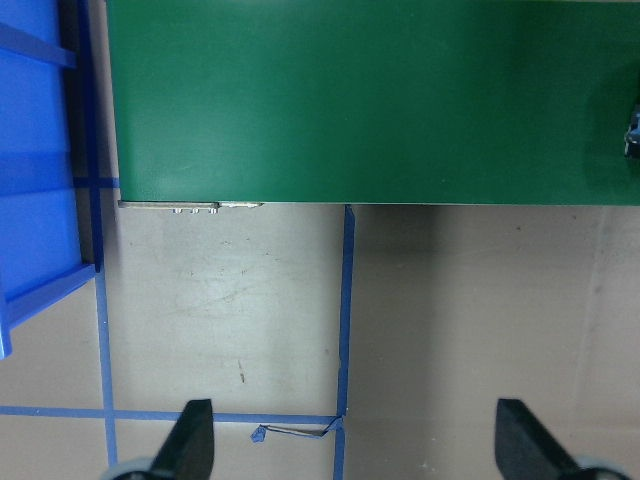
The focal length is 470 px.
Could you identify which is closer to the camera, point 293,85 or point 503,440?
point 503,440

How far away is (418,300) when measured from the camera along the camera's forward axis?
18.41 inches

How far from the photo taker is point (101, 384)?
49.1 centimetres

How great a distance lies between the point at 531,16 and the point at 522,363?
1.076 feet

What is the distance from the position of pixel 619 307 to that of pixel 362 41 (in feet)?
1.194

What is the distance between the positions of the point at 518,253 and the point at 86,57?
44.0cm

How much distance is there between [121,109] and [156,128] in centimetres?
3.0

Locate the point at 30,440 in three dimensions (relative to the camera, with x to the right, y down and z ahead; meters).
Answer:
(-0.325, 0.219, 0.507)

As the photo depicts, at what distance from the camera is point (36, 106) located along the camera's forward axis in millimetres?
381

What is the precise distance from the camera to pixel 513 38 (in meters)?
0.352

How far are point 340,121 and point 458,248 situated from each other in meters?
0.179

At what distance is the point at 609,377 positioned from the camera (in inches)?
19.18

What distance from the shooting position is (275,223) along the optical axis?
450mm

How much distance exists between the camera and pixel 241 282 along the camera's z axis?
0.464m

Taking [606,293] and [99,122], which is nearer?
[99,122]

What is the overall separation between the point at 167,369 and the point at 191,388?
0.032 metres

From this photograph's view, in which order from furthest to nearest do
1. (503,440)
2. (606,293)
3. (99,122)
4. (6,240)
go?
(606,293) > (99,122) > (6,240) > (503,440)

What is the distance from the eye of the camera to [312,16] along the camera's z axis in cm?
34.8

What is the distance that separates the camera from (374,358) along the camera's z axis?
1.581ft

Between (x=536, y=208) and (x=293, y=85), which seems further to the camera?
(x=536, y=208)

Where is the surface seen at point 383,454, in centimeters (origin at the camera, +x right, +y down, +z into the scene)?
(6.0, 23.3, 50.7)

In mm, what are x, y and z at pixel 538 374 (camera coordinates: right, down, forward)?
(219, 140, 486)

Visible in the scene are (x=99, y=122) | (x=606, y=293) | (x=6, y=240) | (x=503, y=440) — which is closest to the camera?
(x=503, y=440)
